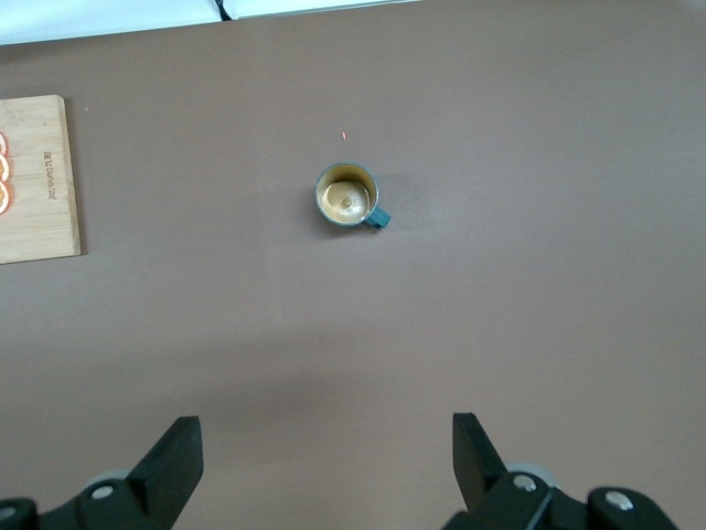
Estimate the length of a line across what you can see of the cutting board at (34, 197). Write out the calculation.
Physical span ≈ 23.6 cm
Edges: (25, 98), (40, 259)
Apparent span = √((40 - 25)² + (259 - 98)²) = 162 px
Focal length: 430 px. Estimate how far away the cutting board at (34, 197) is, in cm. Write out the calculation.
Depth = focal length × physical span / apparent span = 430 × 23.6 / 162 = 62.6 cm
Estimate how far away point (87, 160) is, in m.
0.643
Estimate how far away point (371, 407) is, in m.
0.648
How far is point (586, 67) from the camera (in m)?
0.647
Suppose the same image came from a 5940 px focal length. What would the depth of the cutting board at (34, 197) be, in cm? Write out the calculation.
Depth = focal length × physical span / apparent span = 5940 × 23.6 / 162 = 865.3 cm
